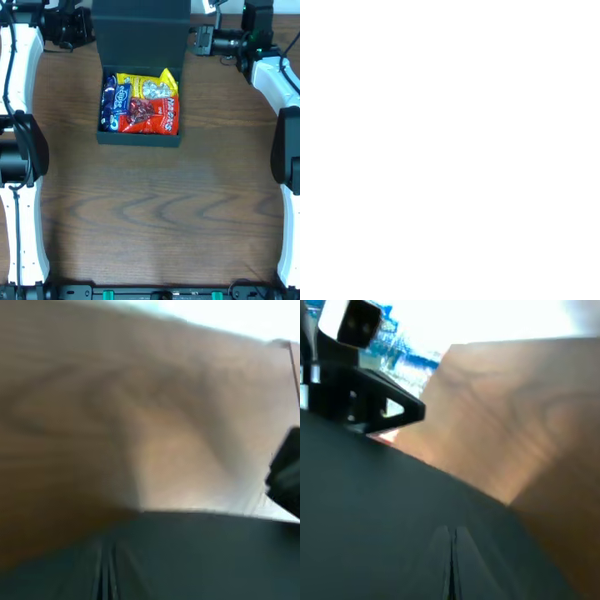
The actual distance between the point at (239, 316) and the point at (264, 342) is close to 8.3 inches.
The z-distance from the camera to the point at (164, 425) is 15.2 inches.
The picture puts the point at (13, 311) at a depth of 9.3 inches.
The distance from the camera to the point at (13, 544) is 8.4 inches.
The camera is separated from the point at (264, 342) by 29.0 inches.
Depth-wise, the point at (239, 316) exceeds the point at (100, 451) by 10.2 inches.
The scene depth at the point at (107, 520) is 11.5 inches.
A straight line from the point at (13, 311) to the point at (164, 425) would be 8.7 inches long.
